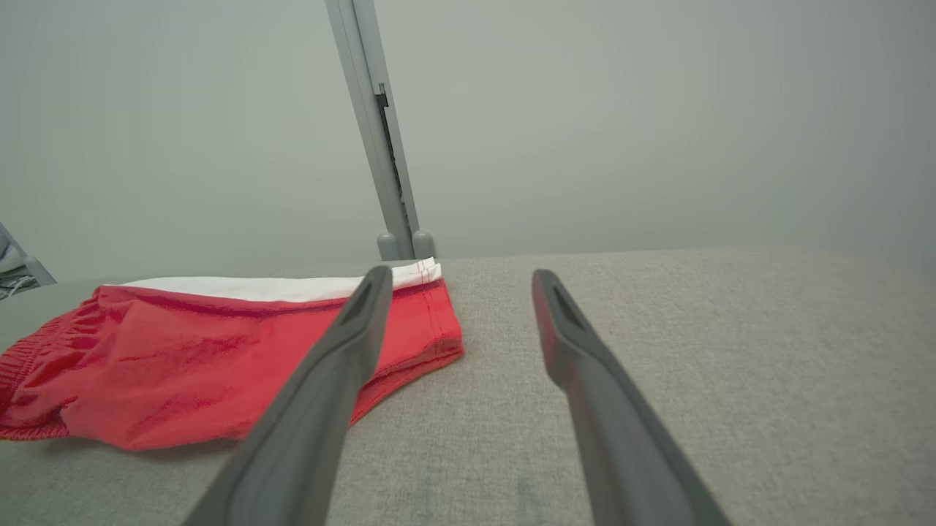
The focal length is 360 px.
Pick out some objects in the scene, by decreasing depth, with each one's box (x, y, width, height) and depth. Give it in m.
grey metal post: [325, 0, 89, 259], 0.499 m
red and white garment: [0, 259, 464, 190], 0.225 m

